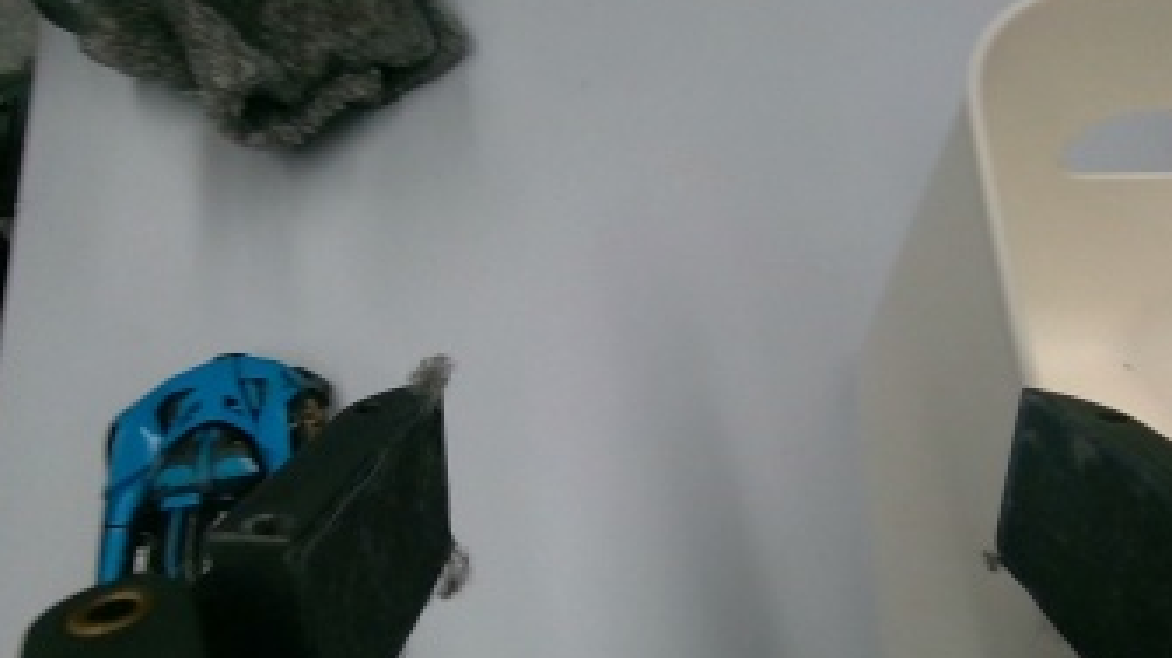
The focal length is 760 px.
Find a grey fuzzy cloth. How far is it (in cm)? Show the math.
Position in the image: (299, 33)
Endpoints: (85, 49), (463, 49)
Size in the image = 463 − 85 = 378 px
Real size ≈ 15.6 cm
Distance = focal length × real size / size in the image = 760 × 15.6 / 378 = 31.4 cm
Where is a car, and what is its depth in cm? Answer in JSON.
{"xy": [222, 425], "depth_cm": 25.9}
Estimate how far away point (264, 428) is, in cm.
25.8
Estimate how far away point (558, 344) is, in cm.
29.5
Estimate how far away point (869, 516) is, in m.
0.26
